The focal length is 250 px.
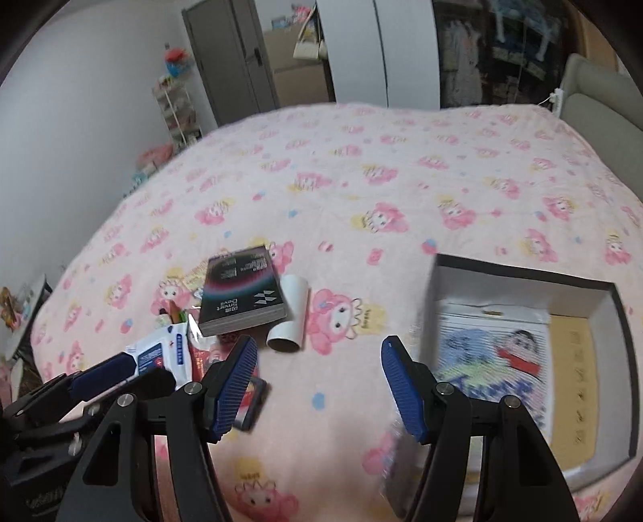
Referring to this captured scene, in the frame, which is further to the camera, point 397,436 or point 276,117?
point 276,117

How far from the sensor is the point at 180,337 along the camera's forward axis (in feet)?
0.927

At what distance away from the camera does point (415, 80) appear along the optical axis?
122.0cm

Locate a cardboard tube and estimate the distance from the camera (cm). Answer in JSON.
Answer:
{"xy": [289, 317], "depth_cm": 28.8}

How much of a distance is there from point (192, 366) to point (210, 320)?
0.082m

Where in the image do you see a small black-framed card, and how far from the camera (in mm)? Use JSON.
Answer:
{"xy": [251, 406], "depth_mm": 249}

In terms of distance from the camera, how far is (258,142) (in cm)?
78.4

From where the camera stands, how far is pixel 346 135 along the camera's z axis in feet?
2.306

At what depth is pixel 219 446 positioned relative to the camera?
8.86 inches

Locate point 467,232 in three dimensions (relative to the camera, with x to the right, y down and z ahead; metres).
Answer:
(0.259, -0.073, 0.371)

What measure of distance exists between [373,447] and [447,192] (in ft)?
1.543

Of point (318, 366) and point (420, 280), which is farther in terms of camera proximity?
point (420, 280)

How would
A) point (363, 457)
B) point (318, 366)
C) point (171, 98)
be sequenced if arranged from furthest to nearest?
point (171, 98), point (318, 366), point (363, 457)

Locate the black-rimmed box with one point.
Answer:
(595,297)

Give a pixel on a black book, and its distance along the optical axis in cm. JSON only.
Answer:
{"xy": [241, 293], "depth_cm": 29.3}

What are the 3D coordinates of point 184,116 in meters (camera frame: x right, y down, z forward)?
(-1.322, -1.568, 1.818)

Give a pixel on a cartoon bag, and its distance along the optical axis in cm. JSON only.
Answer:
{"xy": [494, 361], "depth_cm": 20.1}

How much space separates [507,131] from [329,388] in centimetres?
98.1

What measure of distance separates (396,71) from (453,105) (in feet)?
1.579

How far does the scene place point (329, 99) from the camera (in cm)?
157.8

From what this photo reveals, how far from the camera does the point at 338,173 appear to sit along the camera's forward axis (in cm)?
53.4

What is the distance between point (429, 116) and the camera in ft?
2.563
